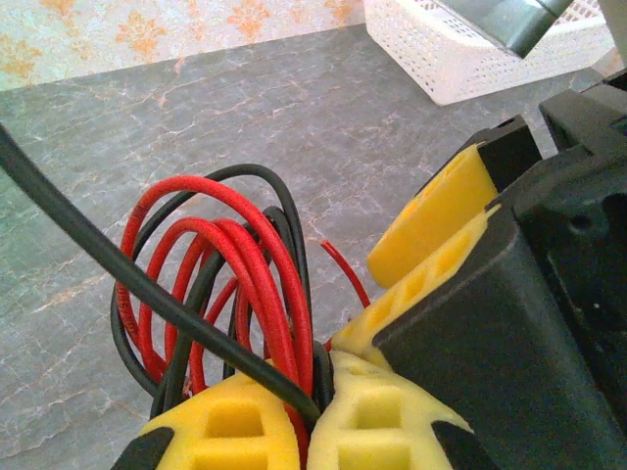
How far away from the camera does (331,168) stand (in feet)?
1.353

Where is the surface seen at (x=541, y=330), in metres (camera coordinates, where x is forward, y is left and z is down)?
(0.065, -0.040, 0.016)

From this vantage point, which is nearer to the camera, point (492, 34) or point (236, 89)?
point (492, 34)

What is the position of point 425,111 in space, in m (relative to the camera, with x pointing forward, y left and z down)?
(0.477, -0.145, -0.155)

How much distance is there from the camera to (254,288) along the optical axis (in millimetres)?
78

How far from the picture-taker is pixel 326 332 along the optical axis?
12.16 inches

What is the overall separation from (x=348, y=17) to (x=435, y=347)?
613 mm

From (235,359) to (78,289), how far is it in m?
0.312

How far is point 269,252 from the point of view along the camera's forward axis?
84 millimetres

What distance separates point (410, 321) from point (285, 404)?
29 mm

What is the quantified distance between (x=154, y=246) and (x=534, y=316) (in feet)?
1.088

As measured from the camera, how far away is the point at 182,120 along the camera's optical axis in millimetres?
443

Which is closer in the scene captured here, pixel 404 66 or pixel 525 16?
pixel 525 16

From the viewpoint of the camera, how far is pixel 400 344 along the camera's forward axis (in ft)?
0.255

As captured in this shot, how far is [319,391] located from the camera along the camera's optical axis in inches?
2.96

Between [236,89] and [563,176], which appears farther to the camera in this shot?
[236,89]

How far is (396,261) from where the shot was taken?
0.152 m

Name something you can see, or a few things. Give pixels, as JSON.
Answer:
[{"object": "cables", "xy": [250, 259]}]
